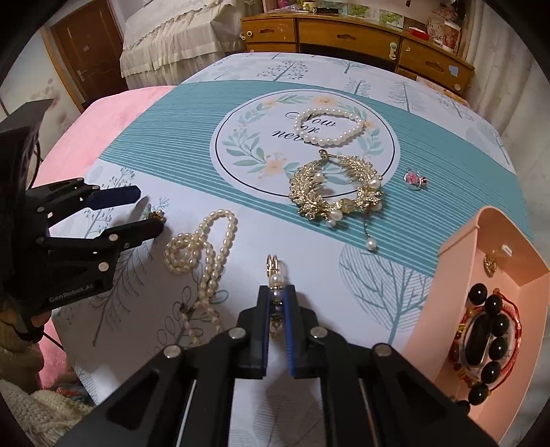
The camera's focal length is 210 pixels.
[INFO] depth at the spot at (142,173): 202 mm
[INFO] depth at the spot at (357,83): 251 mm
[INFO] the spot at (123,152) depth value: 236 mm
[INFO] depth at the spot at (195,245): 151 mm
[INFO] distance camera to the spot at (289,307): 96 mm
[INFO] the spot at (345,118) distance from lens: 205 mm
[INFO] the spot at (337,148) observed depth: 184 mm
